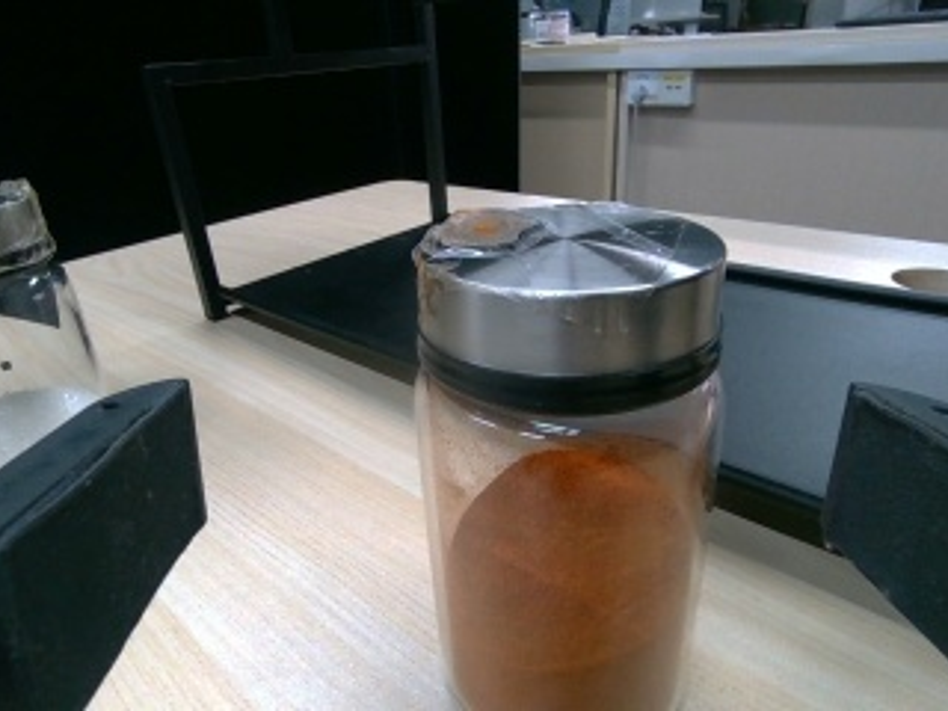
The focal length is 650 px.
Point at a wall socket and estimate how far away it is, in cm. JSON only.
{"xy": [656, 87], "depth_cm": 163.5}
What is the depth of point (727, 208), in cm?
163.7
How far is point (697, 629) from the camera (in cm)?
19.5
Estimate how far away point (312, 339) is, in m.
0.413
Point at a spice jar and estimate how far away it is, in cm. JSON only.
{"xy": [570, 288], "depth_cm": 10.9}
